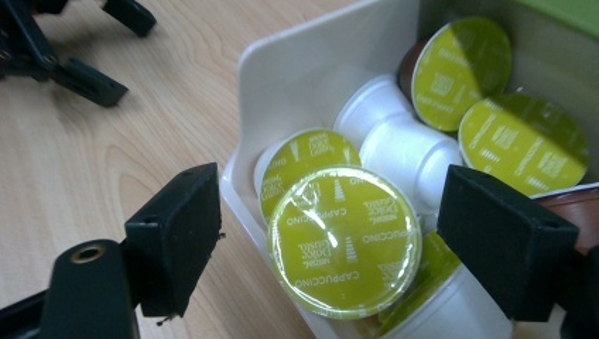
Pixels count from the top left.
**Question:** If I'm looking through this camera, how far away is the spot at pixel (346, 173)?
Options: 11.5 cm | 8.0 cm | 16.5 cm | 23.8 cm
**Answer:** 11.5 cm

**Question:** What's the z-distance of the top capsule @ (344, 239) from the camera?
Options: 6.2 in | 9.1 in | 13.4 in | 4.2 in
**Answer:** 4.2 in

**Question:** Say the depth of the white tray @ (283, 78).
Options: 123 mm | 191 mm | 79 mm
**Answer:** 123 mm

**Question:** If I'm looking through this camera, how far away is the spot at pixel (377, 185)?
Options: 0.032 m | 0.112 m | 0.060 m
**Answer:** 0.112 m

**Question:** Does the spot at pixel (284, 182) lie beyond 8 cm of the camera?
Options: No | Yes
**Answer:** Yes

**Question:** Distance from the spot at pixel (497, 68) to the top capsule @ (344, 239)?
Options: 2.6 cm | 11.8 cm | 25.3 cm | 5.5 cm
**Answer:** 11.8 cm

